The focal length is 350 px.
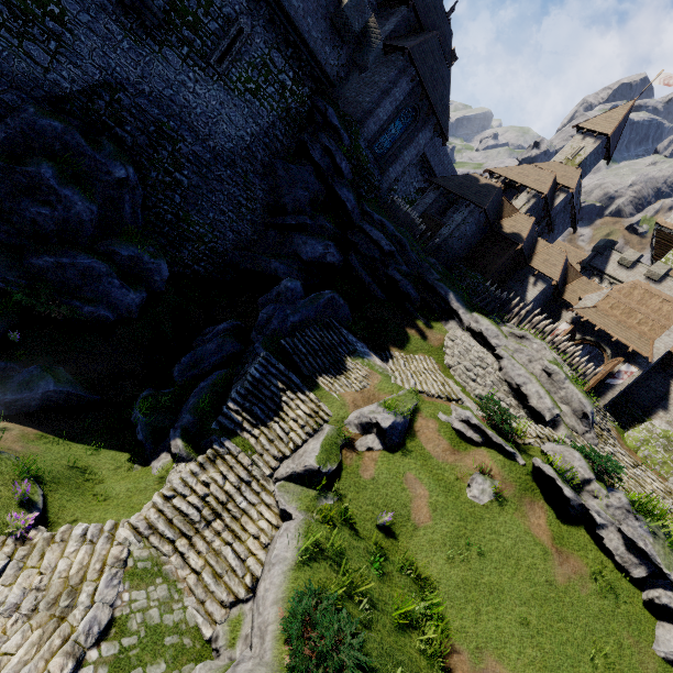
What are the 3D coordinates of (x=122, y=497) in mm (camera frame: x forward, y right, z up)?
(10807, -6521, -4919)

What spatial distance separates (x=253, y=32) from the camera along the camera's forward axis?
17006 millimetres

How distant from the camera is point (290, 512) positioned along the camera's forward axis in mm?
11026

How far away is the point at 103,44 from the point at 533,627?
26400 millimetres

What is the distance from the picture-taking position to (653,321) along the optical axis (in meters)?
24.6

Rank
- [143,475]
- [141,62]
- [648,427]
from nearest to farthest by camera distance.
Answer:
[143,475] → [141,62] → [648,427]

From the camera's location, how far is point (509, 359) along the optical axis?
21.0 meters

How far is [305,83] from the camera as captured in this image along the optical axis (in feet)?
63.2

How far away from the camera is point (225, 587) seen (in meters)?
9.50

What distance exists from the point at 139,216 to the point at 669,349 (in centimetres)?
3372

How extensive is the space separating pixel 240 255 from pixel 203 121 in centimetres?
722

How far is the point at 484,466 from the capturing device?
46.5 feet

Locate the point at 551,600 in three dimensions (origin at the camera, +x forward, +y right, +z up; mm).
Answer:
(11009, 6827, -8400)

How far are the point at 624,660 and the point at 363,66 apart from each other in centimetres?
2757

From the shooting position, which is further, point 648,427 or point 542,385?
point 648,427

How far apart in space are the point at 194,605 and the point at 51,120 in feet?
57.8

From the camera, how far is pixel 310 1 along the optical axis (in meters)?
17.0

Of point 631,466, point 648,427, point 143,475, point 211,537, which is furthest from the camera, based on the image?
point 648,427

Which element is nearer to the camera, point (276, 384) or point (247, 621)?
point (247, 621)

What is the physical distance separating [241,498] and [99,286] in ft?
36.6

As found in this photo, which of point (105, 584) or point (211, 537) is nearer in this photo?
point (105, 584)

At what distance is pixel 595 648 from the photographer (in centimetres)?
1030

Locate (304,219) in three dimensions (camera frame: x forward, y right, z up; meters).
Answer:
(22.13, -2.03, 7.33)
